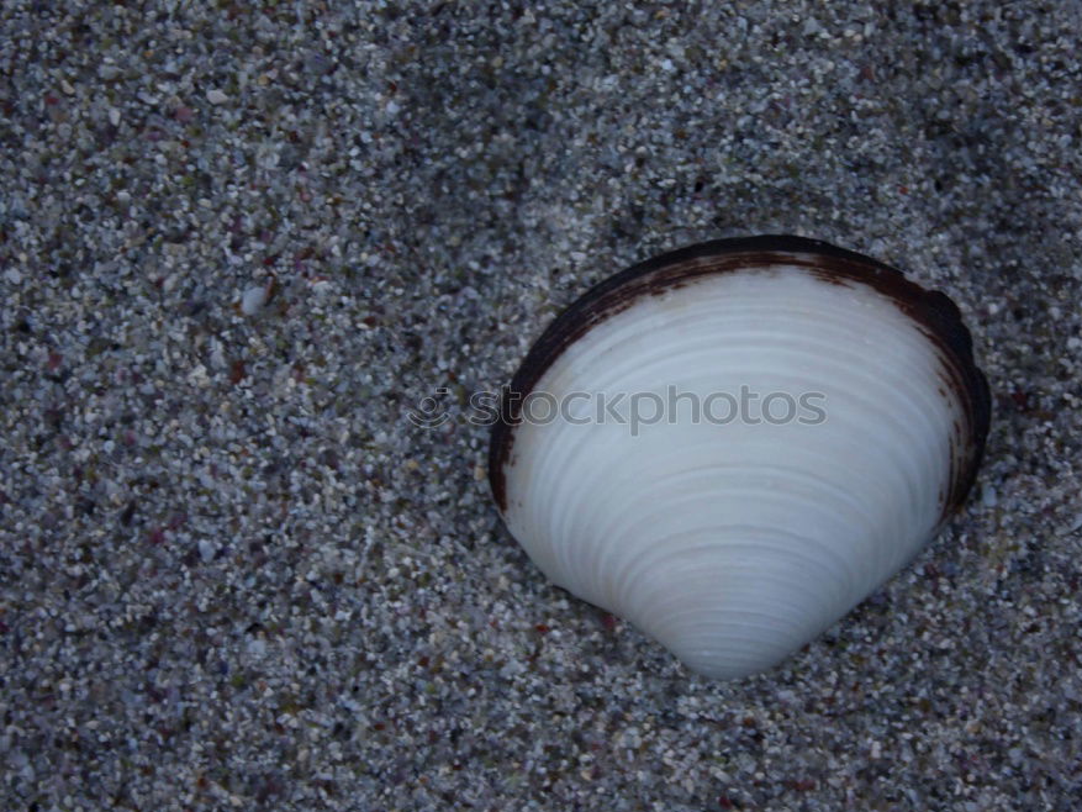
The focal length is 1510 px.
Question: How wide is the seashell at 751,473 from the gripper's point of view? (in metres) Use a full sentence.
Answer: Edge to edge, the seashell at 751,473 spans 0.049 m.

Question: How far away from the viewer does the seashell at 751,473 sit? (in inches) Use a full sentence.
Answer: In camera coordinates, the seashell at 751,473 has a depth of 5.7 in.

